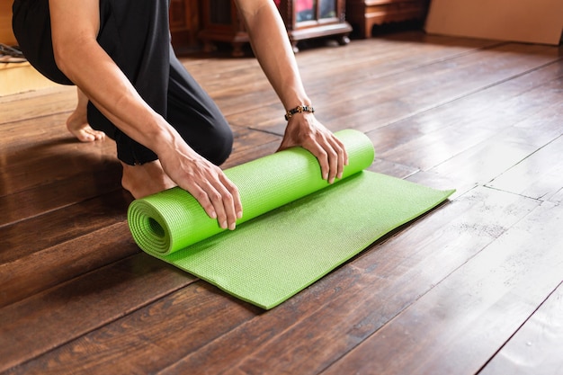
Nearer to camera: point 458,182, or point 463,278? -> Point 463,278 is nearer the lens.
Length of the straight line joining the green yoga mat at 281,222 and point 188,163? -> roughly 0.25 metres
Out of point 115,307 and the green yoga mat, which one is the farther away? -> The green yoga mat, by depth.
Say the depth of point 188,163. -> Depth: 1.69 metres.
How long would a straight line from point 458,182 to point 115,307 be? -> About 0.84 metres, straight-line.
